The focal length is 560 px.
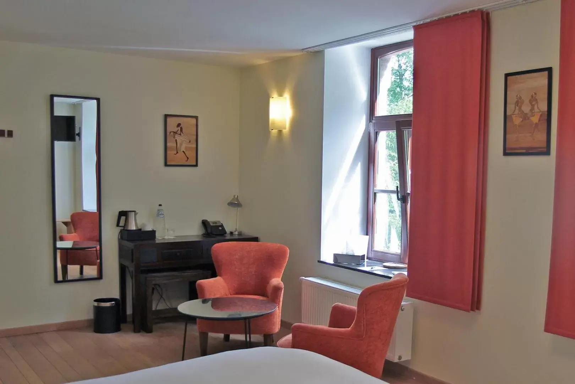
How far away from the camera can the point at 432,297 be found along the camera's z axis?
3.72m

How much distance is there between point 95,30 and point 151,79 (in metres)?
1.17

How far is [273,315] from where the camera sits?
4.20 meters

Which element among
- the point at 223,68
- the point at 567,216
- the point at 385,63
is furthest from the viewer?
the point at 223,68

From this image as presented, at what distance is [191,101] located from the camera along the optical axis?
18.4 feet

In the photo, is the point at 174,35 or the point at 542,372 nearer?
the point at 542,372

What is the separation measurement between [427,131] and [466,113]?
32 cm

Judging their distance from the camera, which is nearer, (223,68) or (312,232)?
(312,232)

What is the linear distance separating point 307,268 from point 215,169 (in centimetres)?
156

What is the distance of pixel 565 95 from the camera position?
298 centimetres

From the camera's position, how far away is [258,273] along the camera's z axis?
4621 mm

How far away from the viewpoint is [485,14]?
3436mm

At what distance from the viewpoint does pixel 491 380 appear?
3.47m

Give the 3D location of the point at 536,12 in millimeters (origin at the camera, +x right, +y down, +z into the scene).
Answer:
(1439, -1035, 3219)

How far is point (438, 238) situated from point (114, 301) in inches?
116

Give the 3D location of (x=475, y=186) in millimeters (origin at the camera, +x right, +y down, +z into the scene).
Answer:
(1167, -36, 3465)

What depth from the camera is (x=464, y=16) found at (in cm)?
348

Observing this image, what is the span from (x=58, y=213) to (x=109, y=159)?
2.20 feet

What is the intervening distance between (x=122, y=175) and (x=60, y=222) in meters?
0.70

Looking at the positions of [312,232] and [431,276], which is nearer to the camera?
[431,276]

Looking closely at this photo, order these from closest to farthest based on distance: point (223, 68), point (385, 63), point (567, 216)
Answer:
point (567, 216) < point (385, 63) < point (223, 68)

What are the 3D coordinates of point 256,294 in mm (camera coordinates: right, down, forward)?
(-260, 849, 4617)

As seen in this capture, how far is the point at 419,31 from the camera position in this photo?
379cm
